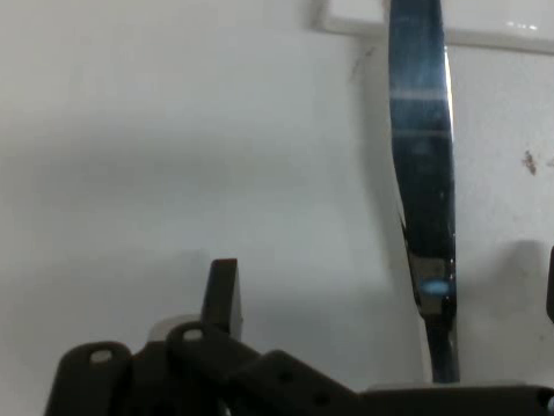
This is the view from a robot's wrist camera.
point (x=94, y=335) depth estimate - 0.22 metres
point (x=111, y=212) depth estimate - 0.22 metres
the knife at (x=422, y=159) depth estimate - 0.20 metres
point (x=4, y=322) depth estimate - 0.22 metres
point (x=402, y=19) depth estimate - 0.19 metres
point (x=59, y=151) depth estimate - 0.22 metres
